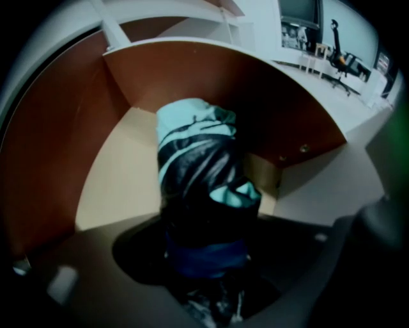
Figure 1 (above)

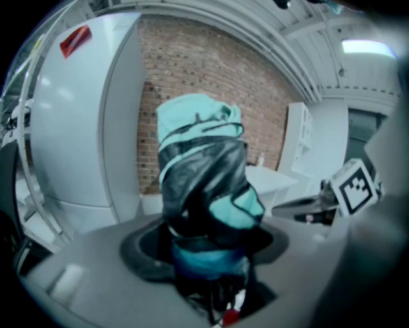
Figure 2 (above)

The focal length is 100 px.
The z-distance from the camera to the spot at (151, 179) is 86.5 cm.
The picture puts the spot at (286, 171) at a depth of 131.6 cm.
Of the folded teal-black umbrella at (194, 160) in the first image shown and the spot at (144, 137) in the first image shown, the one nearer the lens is the folded teal-black umbrella at (194, 160) in the first image shown.
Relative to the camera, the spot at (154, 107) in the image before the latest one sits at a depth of 11.0 cm.
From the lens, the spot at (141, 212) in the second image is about 80.5 cm away.
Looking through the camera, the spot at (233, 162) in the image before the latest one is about 7.0 cm away.
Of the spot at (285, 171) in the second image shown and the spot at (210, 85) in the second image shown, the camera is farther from the spot at (285, 171) in the second image shown.
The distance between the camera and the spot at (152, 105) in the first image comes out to 10.7 cm.
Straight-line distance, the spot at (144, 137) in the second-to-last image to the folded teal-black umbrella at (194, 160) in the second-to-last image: 9.2 cm.
